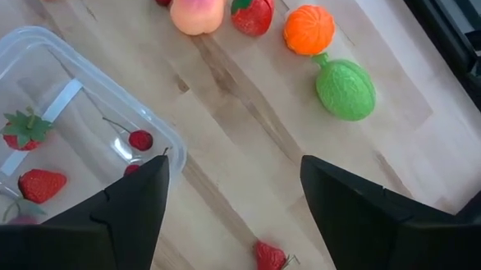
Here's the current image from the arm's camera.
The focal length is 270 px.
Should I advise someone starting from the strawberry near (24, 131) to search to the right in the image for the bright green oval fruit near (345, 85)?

yes

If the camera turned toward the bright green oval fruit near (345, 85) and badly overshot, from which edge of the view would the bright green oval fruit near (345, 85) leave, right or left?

left

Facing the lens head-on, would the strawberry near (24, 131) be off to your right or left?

right

